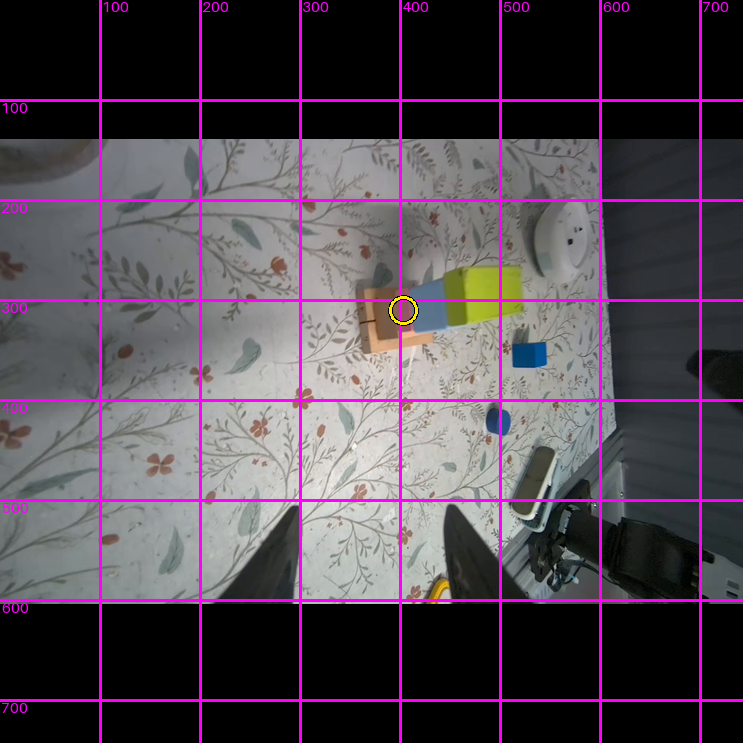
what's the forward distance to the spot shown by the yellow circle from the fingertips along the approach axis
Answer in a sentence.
The approach-axis offset between the TCP and the spot shown by the yellow circle is 0.124 m.
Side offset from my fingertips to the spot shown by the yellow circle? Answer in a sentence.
The horizontal offset in the image from the tool tip to the spot shown by the yellow circle is 0.025 m right.
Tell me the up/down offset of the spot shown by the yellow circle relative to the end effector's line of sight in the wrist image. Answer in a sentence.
The up/down move of the end effector in its own frame that lines it up with the spot shown by the yellow circle is 0.040 m up.
